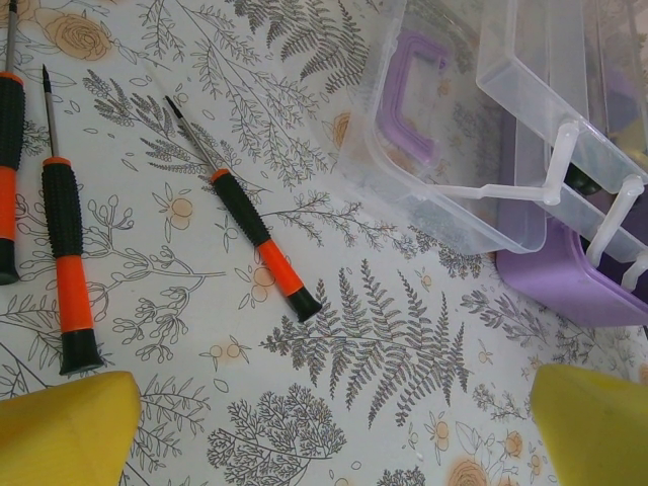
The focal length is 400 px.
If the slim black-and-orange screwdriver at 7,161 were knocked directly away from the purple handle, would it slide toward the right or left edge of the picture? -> Left
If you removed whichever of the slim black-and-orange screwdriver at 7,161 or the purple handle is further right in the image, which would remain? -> The slim black-and-orange screwdriver
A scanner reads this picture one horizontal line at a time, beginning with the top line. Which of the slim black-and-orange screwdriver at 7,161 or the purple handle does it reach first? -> The purple handle
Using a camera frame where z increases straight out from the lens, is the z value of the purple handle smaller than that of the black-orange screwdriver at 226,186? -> No
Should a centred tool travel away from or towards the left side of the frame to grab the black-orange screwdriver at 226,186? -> Towards
